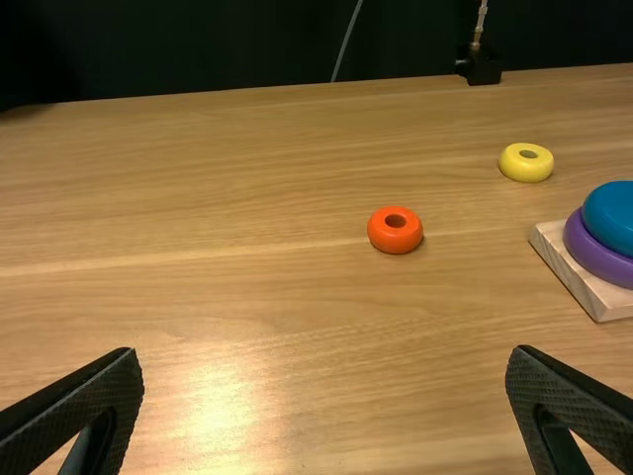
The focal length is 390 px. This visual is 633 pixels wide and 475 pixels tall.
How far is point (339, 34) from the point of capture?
22.45 inches

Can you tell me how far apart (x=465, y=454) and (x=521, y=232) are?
192 millimetres

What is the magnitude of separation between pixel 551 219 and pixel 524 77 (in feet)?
1.127

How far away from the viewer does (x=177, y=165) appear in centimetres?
41.5

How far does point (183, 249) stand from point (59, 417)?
26.5 centimetres

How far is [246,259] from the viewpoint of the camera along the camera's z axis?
0.305 m

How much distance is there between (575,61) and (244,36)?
0.543 metres

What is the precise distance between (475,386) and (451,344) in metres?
0.028

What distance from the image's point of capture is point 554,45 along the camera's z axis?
0.621m

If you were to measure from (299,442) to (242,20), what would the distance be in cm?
54.7

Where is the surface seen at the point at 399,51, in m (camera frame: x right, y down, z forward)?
(0.122, -0.283, 0.593)

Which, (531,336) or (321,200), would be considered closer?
(531,336)

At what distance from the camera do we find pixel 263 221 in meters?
0.340

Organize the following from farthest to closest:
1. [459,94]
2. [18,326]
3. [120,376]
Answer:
[459,94], [18,326], [120,376]

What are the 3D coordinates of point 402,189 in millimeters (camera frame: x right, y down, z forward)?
(78, -44, 367)

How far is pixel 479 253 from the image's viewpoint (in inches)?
11.81

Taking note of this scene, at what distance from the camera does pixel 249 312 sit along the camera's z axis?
266 mm

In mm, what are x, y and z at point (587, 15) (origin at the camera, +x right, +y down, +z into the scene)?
(421, -346, 602)

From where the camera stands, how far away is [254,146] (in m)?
0.439

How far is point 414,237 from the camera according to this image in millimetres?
295

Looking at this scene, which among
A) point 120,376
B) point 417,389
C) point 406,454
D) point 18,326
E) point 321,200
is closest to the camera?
point 120,376

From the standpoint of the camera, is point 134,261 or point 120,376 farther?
point 134,261
